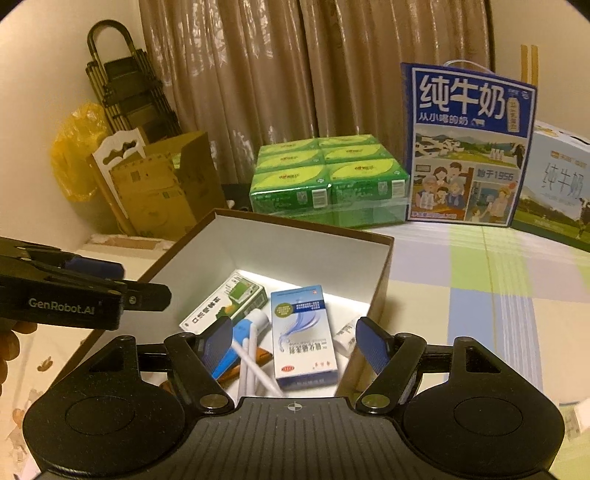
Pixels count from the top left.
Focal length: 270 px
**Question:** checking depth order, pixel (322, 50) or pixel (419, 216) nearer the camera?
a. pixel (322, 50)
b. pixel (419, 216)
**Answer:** b.

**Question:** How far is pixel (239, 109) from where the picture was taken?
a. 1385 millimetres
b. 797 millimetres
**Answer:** a.

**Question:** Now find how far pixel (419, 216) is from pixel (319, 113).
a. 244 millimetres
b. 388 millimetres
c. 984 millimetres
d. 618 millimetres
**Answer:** c.

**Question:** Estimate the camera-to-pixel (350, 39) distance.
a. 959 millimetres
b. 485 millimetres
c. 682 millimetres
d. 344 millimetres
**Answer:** a.

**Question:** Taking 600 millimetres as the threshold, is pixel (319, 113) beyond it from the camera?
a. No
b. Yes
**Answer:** b.

